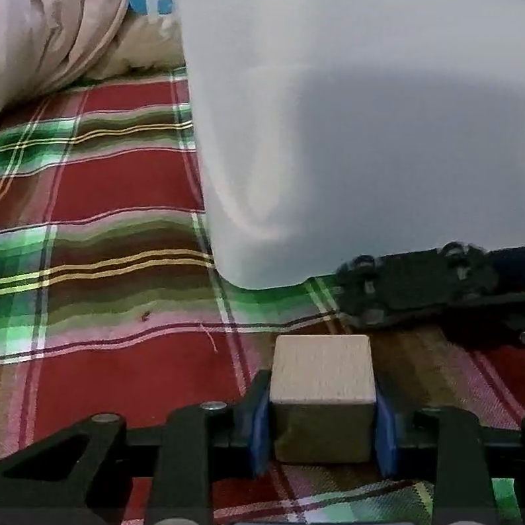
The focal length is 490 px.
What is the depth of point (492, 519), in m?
0.062
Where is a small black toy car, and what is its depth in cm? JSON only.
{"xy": [416, 280], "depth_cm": 18.9}
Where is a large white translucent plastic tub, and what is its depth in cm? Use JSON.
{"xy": [420, 114], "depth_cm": 16.6}
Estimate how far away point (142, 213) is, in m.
0.241
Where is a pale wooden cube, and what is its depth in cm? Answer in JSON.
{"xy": [321, 407], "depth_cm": 12.2}
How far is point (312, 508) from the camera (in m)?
0.129
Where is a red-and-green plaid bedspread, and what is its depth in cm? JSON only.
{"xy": [9, 280], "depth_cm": 19.8}
